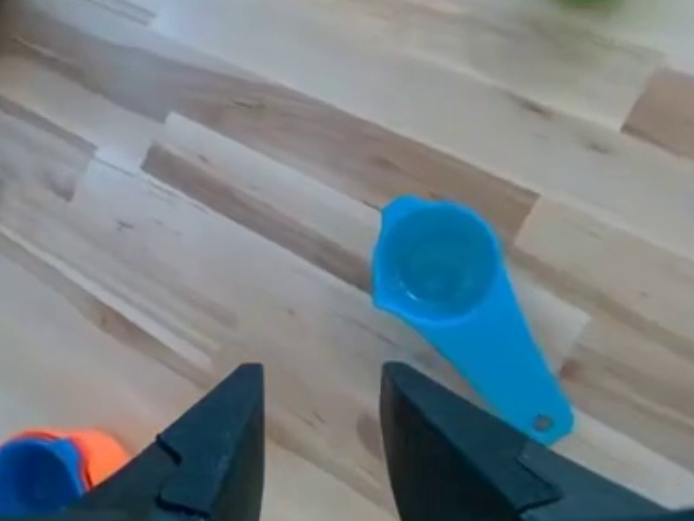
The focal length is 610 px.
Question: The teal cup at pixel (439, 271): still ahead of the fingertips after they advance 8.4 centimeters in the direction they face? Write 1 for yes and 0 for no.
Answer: 1

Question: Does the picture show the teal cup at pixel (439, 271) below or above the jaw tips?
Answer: above

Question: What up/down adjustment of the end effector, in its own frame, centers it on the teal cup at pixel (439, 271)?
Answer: down: 4.9 centimeters

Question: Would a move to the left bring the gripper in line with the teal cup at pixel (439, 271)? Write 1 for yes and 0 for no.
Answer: 0

